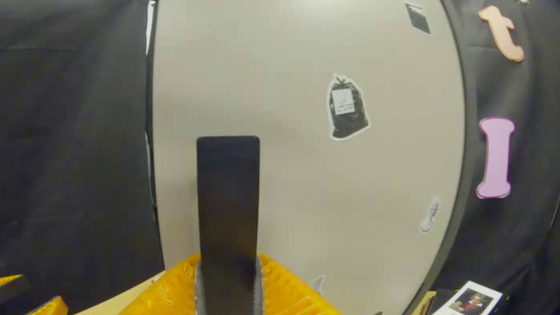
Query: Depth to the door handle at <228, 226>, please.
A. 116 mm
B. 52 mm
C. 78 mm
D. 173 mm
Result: A.
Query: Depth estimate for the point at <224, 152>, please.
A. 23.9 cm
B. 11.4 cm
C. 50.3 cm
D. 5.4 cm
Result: B.
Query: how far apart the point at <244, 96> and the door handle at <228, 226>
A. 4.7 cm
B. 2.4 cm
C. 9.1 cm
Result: C.
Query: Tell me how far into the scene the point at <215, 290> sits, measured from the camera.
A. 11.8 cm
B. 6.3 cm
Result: A.
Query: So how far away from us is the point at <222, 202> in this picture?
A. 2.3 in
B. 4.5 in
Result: B.
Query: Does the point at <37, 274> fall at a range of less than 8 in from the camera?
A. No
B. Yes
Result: A.
